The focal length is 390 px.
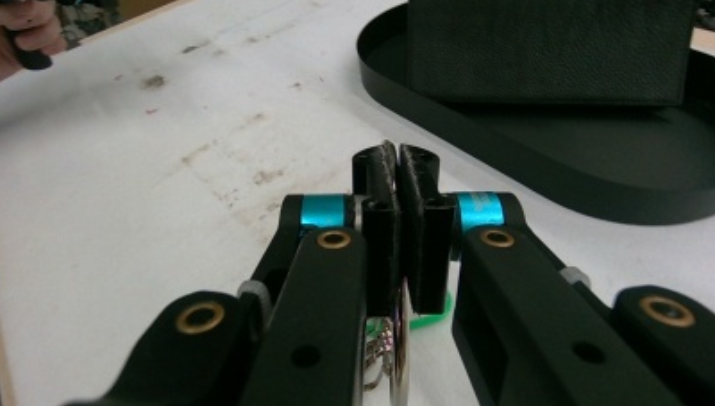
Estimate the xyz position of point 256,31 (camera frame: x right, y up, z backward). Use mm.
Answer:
(-116, 196, -441)

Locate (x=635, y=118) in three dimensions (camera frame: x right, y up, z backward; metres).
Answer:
(0.193, 0.058, -0.266)

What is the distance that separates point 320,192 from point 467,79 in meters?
0.137

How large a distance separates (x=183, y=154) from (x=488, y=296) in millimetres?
295

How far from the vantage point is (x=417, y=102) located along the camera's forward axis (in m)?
0.275

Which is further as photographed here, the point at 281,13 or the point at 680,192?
the point at 281,13

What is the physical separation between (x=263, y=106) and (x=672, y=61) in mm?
300

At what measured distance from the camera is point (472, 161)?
25.9 cm

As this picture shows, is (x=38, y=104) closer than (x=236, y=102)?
No

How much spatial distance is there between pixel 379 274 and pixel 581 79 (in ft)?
0.818

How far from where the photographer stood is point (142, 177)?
296 millimetres

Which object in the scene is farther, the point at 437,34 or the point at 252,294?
the point at 437,34

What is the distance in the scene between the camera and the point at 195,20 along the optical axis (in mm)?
485

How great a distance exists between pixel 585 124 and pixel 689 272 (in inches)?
4.72

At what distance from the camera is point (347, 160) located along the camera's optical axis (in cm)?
27.7

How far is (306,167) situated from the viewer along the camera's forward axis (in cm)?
27.8

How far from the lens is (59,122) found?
1.200 ft

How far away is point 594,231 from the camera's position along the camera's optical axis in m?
0.213

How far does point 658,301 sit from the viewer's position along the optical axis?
0.061m

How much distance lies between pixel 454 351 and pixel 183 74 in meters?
0.370

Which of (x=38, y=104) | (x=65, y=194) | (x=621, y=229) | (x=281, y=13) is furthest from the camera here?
(x=281, y=13)

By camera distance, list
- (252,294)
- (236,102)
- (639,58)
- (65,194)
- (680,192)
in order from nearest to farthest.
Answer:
(252,294), (680,192), (639,58), (65,194), (236,102)

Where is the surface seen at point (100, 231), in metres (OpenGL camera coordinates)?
(-0.175, -0.020, -0.264)
